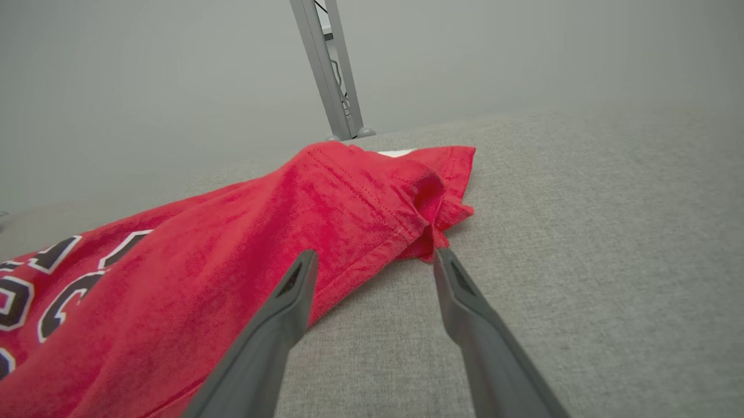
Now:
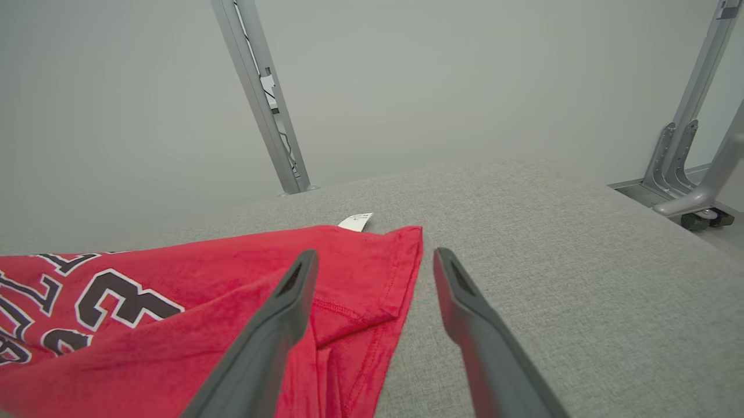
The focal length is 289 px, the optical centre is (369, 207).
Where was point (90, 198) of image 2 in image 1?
[128, 131]
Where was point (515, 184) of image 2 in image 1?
[694, 149]
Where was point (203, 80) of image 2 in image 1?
out of view
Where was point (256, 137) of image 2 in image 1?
[302, 64]
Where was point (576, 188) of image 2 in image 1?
out of view
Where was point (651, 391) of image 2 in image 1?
out of view
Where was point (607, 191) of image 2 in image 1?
out of view
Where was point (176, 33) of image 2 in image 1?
out of view
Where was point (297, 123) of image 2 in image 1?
[352, 47]
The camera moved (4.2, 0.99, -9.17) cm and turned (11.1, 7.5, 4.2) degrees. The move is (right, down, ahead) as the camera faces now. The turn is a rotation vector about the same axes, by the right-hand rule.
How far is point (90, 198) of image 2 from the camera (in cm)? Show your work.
In image 1: (128, 131)
Lens distortion: too large to triangulate
Depth by eye ~ 62.5 cm
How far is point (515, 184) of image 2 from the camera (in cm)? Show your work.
In image 1: (694, 149)
Lens distortion: too large to triangulate
Depth by eye ~ 32.8 cm
